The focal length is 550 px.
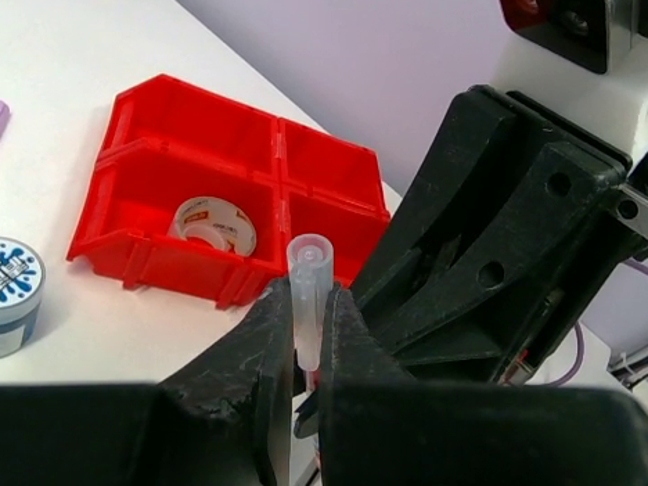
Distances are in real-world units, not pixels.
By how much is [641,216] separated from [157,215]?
1.620ft

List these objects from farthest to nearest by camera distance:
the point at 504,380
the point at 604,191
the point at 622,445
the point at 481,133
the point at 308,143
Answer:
the point at 308,143 > the point at 504,380 > the point at 481,133 > the point at 604,191 > the point at 622,445

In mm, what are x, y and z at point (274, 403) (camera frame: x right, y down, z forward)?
(-7, 23, 79)

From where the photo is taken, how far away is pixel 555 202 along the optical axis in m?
0.156

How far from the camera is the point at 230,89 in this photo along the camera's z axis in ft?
2.580

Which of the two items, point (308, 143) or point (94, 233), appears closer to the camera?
point (94, 233)

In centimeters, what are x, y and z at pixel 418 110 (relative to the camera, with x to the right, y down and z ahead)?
(14.1, -19.7, 80.2)

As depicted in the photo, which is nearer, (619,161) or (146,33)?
(619,161)

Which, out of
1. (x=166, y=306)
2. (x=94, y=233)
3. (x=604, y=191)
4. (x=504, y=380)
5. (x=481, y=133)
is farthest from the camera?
(x=166, y=306)

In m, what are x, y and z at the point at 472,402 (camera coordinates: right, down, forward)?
(0.009, 0.010, 0.033)

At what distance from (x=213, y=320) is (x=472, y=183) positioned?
1.276ft

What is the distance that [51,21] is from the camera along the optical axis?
69.2 cm

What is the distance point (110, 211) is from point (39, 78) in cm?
22.6

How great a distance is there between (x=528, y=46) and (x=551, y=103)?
21 millimetres

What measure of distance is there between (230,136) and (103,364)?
319 mm

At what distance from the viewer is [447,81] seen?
0.761 meters

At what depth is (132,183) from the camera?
0.544 meters

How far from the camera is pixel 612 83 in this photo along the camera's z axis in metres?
0.163

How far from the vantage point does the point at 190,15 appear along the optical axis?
0.867m

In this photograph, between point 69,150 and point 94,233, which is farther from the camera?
point 69,150

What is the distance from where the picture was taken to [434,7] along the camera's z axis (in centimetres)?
72.6

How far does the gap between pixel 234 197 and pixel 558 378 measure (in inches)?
19.38

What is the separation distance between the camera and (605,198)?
15.6 cm
